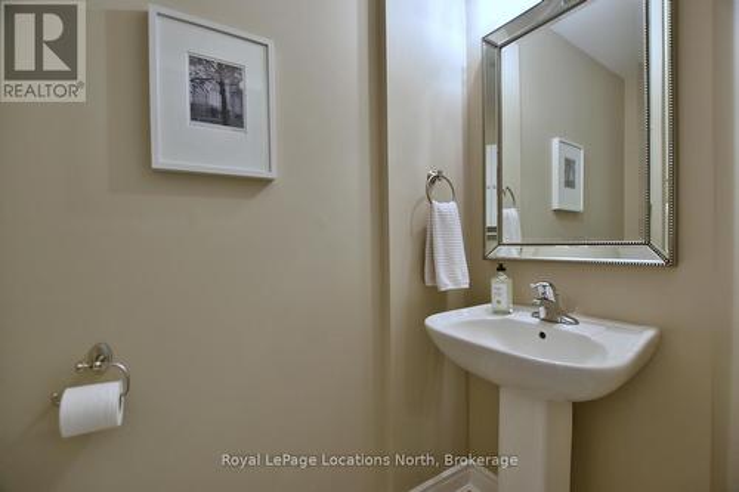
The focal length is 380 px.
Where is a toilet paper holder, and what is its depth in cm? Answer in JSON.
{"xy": [99, 367], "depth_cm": 81.4}
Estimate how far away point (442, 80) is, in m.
1.27
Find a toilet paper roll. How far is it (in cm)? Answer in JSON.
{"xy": [90, 408], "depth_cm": 75.2}
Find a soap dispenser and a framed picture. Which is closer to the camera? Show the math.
Soap dispenser: pixel (501, 293), depth ≈ 112.7 cm
Framed picture: pixel (210, 98), depth ≈ 91.0 cm
Depths: 91.0 < 112.7
Answer: framed picture
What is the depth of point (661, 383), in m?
0.91
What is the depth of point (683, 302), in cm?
87.1
